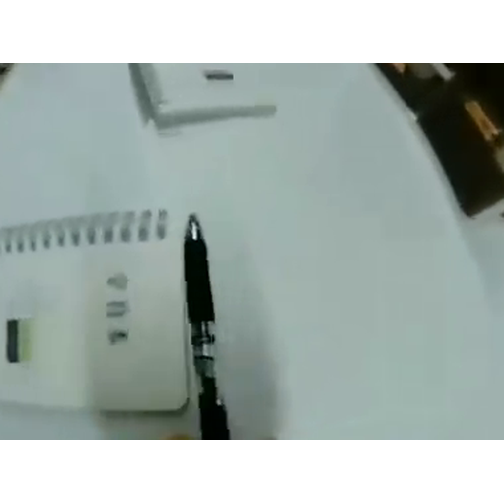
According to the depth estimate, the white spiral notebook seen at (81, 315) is 11 cm from the camera.
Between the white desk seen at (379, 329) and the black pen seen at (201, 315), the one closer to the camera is the black pen.
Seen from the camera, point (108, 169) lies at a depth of 15 cm.
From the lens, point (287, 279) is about 14 cm away.
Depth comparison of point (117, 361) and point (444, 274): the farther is point (444, 274).
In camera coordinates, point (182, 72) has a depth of 17 cm.
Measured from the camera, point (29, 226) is 12 cm away.
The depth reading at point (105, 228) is 13 cm.
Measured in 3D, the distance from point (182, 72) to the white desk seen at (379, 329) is 21 cm.
